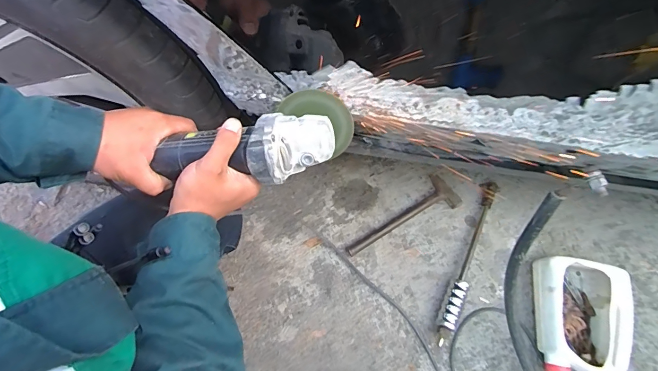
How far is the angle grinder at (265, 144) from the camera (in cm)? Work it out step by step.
Edge pixels: (154, 171), (346, 105)
Actual size across the line of sight ≈ 23.9 cm
Size in the image = √((346 - 154)² + (171 - 105)²) = 203 px
Focal length ≈ 370 px
Distance from the camera = focal length · actual size / size in the image = 370 · 23.9 / 203 = 43.6 cm
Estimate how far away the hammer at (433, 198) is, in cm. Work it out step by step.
Edge pixels: (351, 256), (441, 178)
Actual size across the line of sight ≈ 28.0 cm
Size in the image = √((441 - 351)² + (256 - 178)²) = 119 px
Distance from the camera = focal length · actual size / size in the image = 370 · 28.0 / 119 = 87.1 cm
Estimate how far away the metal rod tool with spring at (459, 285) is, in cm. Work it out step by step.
Edge pixels: (489, 181), (439, 347)
Actual size across the line of sight ≈ 39.0 cm
Size in the image = √((489 - 439)² + (347 - 181)²) = 173 px
Distance from the camera = focal length · actual size / size in the image = 370 · 39.0 / 173 = 83.4 cm
